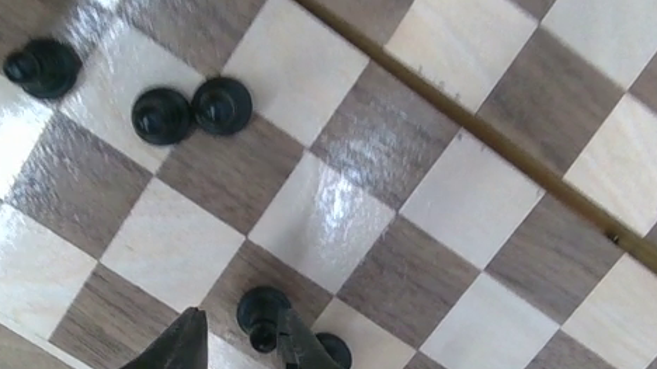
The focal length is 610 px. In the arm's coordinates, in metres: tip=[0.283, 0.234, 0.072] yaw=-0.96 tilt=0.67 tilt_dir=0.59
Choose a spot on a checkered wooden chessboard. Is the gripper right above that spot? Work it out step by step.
Checkered wooden chessboard: pixel (86, 232)
Where the gripper would land: (242, 297)
Gap right in the picture ≈ -0.043 m
Gap up in the picture ≈ 0.018 m
Picture right, in the arm's axes = (cos(yaw), sin(yaw)) = (cos(-0.96), sin(-0.96)) = (0.574, -0.819)
Picture up, in the arm's axes = (-sin(yaw), cos(yaw)) = (0.819, 0.574)
Move = gap right × picture right + gap up × picture up = -0.043 × (0.574, -0.819) + 0.018 × (0.819, 0.574) = (-0.010, 0.046) m
Target = tip + move = (0.283, 0.234) + (-0.010, 0.046) = (0.273, 0.280) m
Length of the move = √((-0.010)² + 0.046²) = 0.047 m
Lined up (within 0.02 m)? 0.047 ≥ 0.02, so no
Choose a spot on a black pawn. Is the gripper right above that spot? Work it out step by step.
Black pawn: pixel (41, 68)
Where the gripper would land: (242, 297)
Gap right in the picture ≈ -0.047 m
Gap up in the picture ≈ 0.061 m
Picture right, in the arm's axes = (cos(yaw), sin(yaw)) = (cos(-0.96), sin(-0.96)) = (0.574, -0.819)
Picture up, in the arm's axes = (-sin(yaw), cos(yaw)) = (0.819, 0.574)
Move = gap right × picture right + gap up × picture up = -0.047 × (0.574, -0.819) + 0.061 × (0.819, 0.574) = (0.023, 0.074) m
Target = tip + move = (0.283, 0.234) + (0.023, 0.074) = (0.306, 0.308) m
Length of the move = √(0.023² + 0.074²) = 0.077 m
Lined up (within 0.02 m)? 0.077 ≥ 0.02, so no
